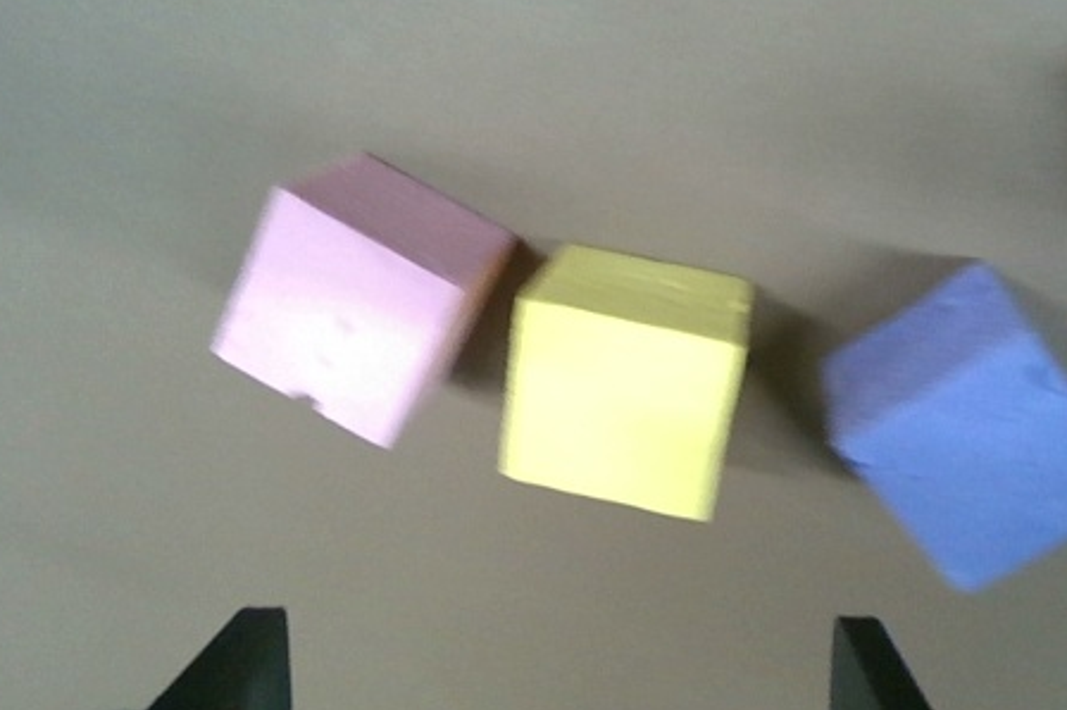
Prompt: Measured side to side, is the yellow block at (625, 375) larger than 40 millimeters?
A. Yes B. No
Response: A

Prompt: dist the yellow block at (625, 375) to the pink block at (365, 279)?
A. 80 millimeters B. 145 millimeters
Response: A

